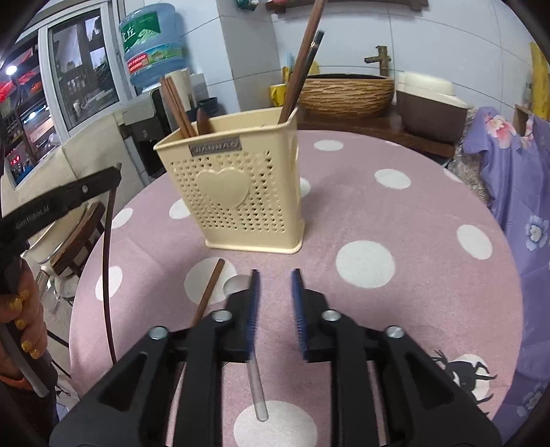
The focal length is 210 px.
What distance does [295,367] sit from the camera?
15.4 centimetres

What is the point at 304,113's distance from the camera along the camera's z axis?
0.715m

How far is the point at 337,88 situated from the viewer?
524mm

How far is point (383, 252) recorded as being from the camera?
22.8 centimetres

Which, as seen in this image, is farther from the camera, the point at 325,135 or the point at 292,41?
the point at 292,41

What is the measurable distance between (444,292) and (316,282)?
6.00 inches

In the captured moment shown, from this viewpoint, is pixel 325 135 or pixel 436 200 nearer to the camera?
pixel 436 200

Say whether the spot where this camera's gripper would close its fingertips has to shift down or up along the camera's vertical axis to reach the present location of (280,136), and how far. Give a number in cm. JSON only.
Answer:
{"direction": "up", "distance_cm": 10.2}

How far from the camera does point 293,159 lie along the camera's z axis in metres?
0.188

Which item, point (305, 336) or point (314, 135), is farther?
point (314, 135)

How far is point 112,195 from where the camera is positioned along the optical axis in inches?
5.19

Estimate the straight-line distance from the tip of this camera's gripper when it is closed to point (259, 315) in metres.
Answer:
0.092

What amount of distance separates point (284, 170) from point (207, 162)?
2.82 inches

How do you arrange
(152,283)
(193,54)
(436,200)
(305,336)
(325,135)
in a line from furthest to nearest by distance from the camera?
(193,54), (325,135), (436,200), (152,283), (305,336)

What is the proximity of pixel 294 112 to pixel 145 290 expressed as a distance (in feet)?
0.929

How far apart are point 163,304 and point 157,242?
0.123m

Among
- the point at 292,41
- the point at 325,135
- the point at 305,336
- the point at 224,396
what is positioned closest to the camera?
the point at 305,336

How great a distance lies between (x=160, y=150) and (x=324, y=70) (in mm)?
994

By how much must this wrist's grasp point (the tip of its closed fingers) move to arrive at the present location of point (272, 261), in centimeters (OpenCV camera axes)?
(-0.5, 1.0, 11.9)

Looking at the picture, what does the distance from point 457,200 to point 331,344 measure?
36.4cm

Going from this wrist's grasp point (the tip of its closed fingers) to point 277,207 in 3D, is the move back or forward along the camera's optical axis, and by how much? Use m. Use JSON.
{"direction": "forward", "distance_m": 0.079}

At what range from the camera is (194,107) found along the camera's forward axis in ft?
2.125

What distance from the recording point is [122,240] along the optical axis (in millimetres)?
329

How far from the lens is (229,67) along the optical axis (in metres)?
0.651

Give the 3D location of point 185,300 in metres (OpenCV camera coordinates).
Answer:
(-0.106, 0.093, 0.222)

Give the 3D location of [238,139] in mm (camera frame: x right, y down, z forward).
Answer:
(-30, -67, 161)

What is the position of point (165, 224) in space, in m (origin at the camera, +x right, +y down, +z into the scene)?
(-0.197, 0.004, 0.341)
